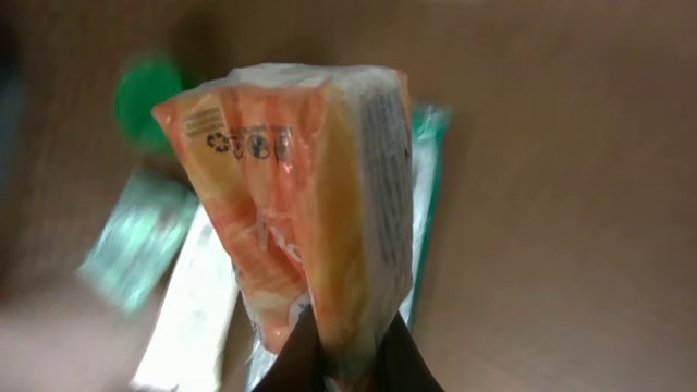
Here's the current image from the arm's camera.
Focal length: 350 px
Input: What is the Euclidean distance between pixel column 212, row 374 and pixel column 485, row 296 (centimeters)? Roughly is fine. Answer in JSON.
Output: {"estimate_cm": 25}
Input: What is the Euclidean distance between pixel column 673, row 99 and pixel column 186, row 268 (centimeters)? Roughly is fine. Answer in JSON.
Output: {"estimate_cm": 39}
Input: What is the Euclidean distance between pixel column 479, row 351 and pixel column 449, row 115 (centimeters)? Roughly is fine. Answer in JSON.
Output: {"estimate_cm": 19}
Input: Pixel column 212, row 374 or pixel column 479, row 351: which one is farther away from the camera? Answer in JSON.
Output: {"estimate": "pixel column 212, row 374"}
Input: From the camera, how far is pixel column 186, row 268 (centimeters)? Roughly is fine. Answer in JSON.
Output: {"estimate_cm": 30}
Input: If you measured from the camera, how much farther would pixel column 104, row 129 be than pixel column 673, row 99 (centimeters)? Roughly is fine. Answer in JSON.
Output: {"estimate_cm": 14}
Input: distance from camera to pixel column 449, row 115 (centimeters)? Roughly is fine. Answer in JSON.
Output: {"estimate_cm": 29}
